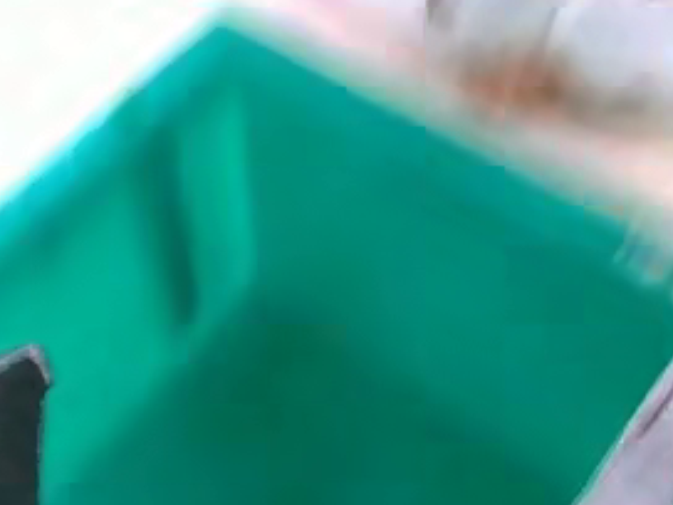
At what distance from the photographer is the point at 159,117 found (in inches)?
7.09

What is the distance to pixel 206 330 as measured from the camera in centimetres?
22.8

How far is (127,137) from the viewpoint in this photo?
178 mm

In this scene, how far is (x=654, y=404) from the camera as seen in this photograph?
0.158 metres

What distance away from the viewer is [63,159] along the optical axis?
17.2 centimetres

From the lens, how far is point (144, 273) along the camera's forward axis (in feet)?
0.663

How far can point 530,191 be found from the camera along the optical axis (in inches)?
6.45
